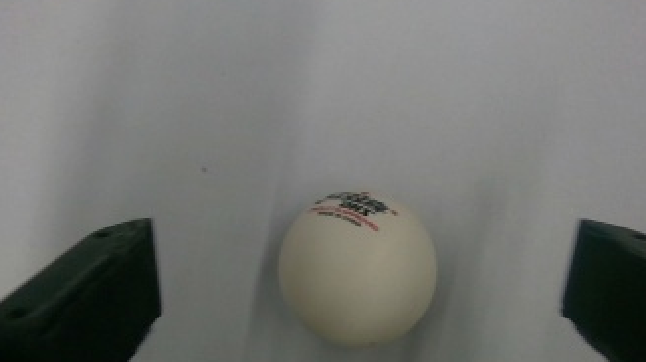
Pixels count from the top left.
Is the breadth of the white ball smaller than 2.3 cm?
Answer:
No
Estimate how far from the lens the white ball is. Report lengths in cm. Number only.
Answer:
9.7
